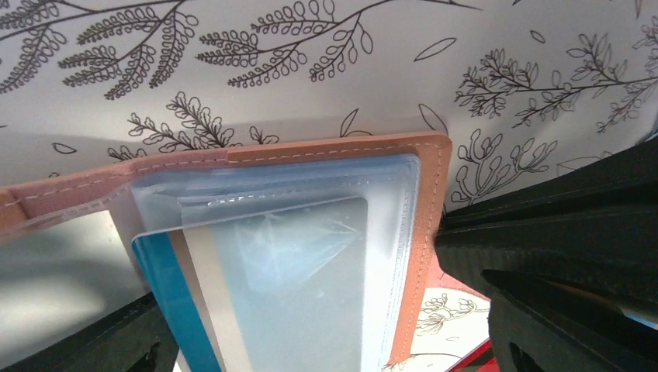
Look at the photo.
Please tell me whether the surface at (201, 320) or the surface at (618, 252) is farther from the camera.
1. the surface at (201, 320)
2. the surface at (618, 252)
1.
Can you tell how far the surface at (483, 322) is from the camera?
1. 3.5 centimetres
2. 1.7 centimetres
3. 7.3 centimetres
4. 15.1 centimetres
4.
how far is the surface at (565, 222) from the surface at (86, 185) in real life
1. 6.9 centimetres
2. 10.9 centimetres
2.
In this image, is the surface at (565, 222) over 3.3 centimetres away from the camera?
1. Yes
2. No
1.
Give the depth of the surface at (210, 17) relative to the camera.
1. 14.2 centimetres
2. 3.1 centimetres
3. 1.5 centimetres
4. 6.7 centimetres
4.
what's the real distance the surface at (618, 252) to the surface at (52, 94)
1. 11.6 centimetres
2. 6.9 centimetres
1.
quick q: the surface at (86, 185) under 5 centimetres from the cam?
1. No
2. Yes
1.
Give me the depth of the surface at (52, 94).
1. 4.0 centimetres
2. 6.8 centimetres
2.
